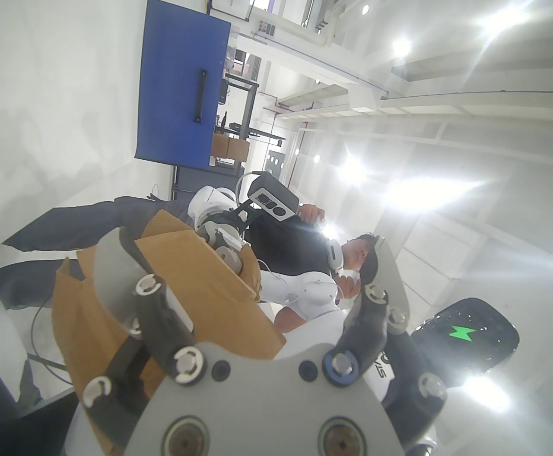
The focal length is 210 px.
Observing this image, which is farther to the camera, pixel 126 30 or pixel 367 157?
pixel 367 157

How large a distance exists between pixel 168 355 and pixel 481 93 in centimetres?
593.5

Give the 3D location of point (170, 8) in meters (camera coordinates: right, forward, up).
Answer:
(-0.236, 0.453, 0.526)

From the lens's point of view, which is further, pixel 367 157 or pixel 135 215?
pixel 367 157

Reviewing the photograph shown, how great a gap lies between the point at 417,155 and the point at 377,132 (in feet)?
4.221

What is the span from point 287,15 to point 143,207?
635.3cm

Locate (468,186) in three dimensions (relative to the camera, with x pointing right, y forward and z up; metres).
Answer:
(3.887, 3.811, 0.798)

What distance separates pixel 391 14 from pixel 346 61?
1206 millimetres

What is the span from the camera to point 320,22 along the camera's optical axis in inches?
183.32

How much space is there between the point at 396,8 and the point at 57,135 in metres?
6.202

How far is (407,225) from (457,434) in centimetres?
383.3

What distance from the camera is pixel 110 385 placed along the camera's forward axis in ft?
0.205

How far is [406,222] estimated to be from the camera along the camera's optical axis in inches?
187.33

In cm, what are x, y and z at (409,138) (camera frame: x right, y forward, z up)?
(332.2, 472.1, 210.1)

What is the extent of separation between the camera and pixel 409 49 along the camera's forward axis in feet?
12.659

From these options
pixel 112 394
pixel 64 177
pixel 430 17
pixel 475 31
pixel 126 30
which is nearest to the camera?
pixel 112 394

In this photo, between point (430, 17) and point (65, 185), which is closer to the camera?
point (65, 185)

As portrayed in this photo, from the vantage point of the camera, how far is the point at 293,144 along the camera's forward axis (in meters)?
7.370

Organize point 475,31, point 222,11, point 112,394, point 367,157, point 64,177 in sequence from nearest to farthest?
1. point 112,394
2. point 64,177
3. point 475,31
4. point 222,11
5. point 367,157

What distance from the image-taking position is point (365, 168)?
5681mm

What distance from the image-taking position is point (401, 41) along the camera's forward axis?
3.898m

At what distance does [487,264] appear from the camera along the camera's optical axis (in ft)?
11.426

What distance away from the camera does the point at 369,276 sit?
99 mm
